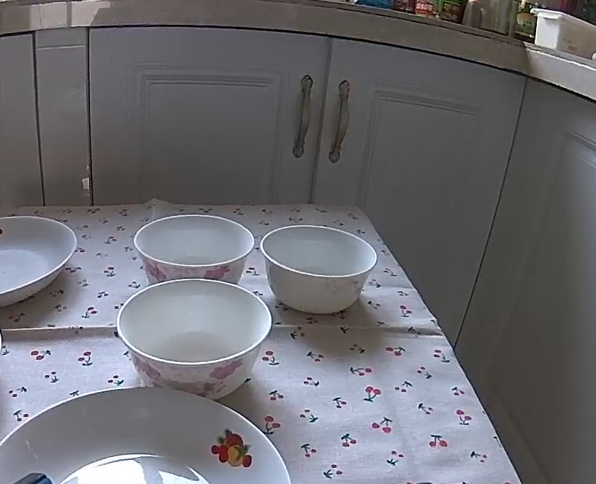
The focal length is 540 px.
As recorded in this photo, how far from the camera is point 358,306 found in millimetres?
529

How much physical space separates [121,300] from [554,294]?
27.80 inches

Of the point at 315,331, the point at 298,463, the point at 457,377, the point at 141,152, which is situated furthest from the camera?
the point at 141,152

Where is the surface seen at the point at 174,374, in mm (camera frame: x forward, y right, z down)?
(341, -80, 86)

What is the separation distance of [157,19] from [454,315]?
2.720 ft

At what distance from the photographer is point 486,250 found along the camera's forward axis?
1080 millimetres

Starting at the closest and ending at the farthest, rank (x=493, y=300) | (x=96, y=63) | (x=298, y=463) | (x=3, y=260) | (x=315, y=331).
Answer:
(x=298, y=463)
(x=315, y=331)
(x=3, y=260)
(x=96, y=63)
(x=493, y=300)

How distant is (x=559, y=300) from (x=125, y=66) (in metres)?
0.795

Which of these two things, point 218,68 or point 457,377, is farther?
point 218,68

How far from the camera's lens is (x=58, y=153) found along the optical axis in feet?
2.779

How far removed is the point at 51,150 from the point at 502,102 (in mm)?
796

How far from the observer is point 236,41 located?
832mm

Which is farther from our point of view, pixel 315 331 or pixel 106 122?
pixel 106 122

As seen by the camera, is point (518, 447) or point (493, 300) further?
point (493, 300)

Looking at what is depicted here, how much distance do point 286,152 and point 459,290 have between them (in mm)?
473

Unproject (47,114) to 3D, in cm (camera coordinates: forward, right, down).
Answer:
(81.4, -39.9, -22.6)

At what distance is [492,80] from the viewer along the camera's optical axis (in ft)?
3.032

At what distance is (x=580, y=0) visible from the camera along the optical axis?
1041mm

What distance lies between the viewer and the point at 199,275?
46.2cm

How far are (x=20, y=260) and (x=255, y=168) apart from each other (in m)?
0.471

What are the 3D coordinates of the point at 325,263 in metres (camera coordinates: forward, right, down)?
(0.558, 0.028, 0.022)

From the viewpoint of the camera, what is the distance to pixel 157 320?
0.413 metres

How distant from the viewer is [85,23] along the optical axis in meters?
0.739
